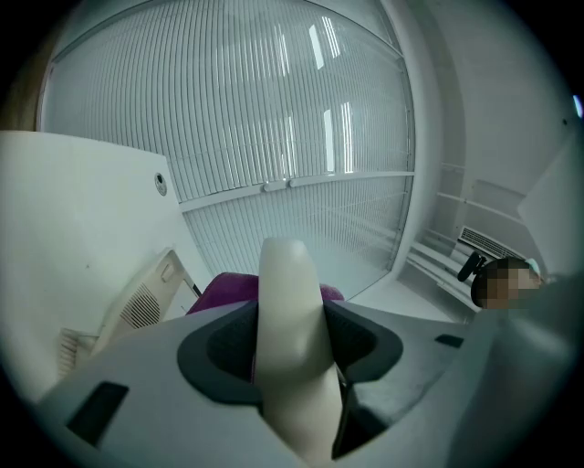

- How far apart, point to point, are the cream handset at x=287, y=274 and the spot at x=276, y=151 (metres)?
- About 0.520 m.
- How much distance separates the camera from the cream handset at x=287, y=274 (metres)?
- About 0.099 m.
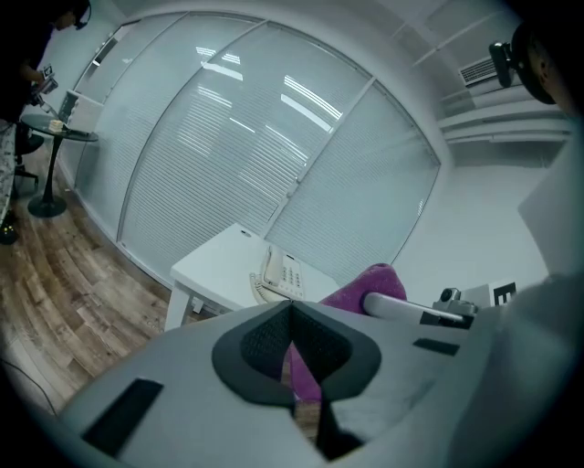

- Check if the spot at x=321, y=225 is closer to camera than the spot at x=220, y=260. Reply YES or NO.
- NO.
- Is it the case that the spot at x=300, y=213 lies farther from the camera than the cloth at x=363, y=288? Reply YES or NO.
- YES.
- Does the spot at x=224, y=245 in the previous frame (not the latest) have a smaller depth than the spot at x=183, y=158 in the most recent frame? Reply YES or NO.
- YES.
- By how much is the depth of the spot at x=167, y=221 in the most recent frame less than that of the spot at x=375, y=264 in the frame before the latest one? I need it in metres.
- 0.424 m.
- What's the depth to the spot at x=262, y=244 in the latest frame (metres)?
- About 0.766 m.
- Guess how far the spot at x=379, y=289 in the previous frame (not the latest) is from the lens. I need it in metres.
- About 1.408 m.
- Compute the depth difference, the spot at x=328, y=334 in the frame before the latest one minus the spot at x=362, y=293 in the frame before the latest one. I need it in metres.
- About -1.161 m.
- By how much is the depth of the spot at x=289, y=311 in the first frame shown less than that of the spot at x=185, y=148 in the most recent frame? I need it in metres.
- 0.584 m.
